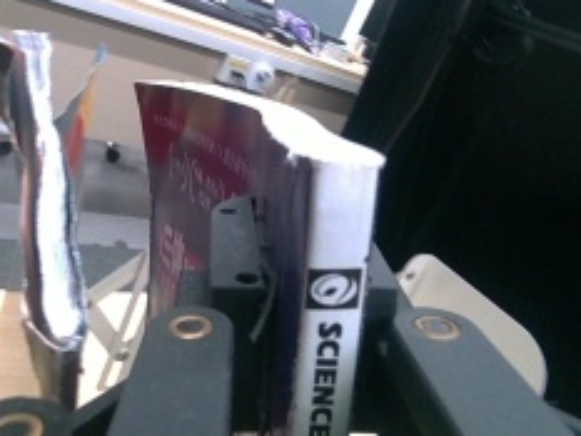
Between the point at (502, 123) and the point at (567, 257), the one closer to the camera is the point at (567, 257).
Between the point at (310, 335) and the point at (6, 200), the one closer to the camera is the point at (310, 335).
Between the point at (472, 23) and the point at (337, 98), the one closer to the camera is the point at (472, 23).
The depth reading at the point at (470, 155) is 1.72 metres.
